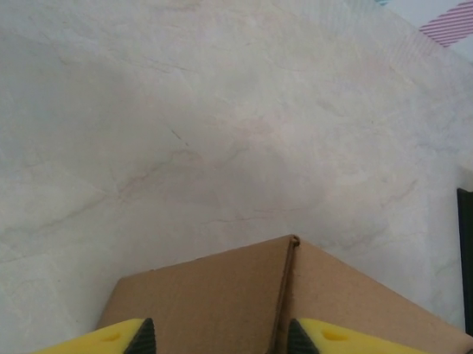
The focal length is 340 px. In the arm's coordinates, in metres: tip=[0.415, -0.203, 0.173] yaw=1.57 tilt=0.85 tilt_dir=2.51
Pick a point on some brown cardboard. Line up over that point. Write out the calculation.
Brown cardboard: pixel (214, 306)
Going straight down, the gripper lands at: (88, 304)
Offset right in the image ≈ 0.014 m
Offset up in the image ≈ 0.006 m
Image right, in the arm's axes = (cos(yaw), sin(yaw)) = (cos(1.57), sin(1.57)) = (0.001, 1.000)
Image up, in the arm's axes = (-sin(yaw), cos(yaw)) = (-1.000, 0.001)
Move = offset right * image right + offset up * image up = 0.014 * (0.001, 1.000) + 0.006 * (-1.000, 0.001) = (-0.006, 0.014) m
New position = tip + move = (0.415, -0.203) + (-0.006, 0.014) = (0.409, -0.189) m
Distance to move = sqrt((-0.006)^2 + 0.014^2) = 0.015 m
Lined up before moving (within 0.02 m)? 0.015 < 0.02, so yes
